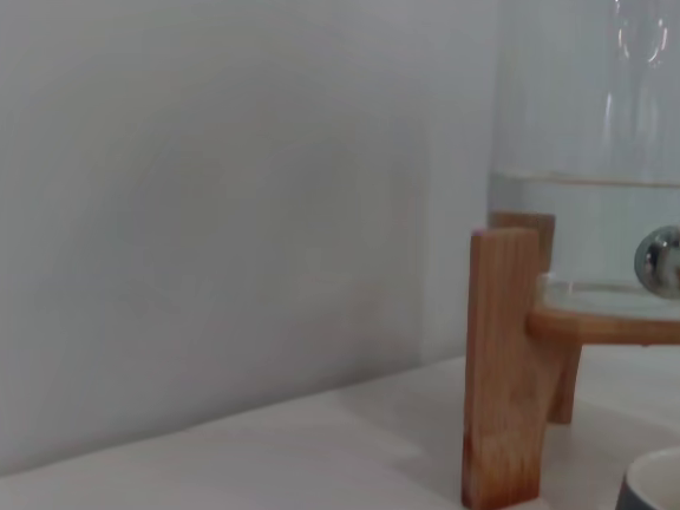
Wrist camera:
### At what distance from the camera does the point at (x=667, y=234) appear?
32.7 centimeters.

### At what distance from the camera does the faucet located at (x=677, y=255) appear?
32.1 centimeters.

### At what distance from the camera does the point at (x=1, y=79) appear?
37.3 centimeters.

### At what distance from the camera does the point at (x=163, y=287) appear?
44.7 centimeters.

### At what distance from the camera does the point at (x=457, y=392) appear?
53.9 centimeters.

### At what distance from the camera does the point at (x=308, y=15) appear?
48.2 centimeters.

